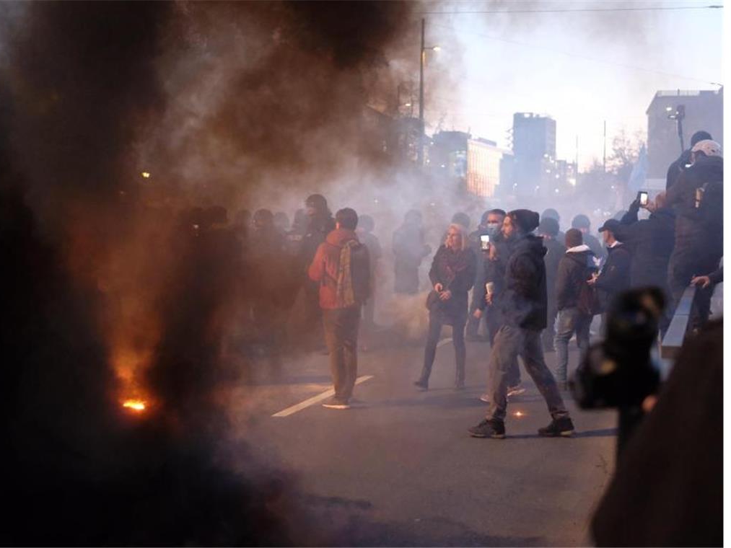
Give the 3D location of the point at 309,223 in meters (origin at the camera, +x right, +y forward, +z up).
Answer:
(-0.40, 6.99, 0.36)

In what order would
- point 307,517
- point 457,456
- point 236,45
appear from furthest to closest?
point 236,45, point 457,456, point 307,517

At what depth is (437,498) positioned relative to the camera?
449cm

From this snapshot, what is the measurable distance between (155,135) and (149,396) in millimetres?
1623

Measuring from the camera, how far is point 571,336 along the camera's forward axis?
286 inches

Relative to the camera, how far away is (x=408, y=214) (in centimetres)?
814

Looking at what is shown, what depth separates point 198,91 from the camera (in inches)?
241

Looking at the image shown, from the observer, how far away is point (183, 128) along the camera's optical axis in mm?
6031

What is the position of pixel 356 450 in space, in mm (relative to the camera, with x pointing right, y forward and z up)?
(-47, 5367, -965)

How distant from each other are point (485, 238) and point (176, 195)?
216 cm

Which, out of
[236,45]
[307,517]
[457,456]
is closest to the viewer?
[307,517]

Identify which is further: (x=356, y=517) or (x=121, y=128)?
(x=121, y=128)

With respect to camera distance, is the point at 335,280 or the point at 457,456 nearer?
the point at 457,456

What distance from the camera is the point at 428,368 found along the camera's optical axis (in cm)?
725

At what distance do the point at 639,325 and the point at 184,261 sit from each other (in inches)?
185

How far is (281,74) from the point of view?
643 centimetres

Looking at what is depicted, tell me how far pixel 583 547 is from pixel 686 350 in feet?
8.51

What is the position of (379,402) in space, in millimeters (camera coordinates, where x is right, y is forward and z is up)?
(99, 6712, -881)

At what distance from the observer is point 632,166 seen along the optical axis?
10.8 metres

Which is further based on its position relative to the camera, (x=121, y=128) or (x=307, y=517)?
(x=121, y=128)

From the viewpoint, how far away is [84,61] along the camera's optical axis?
18.7ft

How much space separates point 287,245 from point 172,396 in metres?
1.87

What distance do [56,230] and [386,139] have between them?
265cm
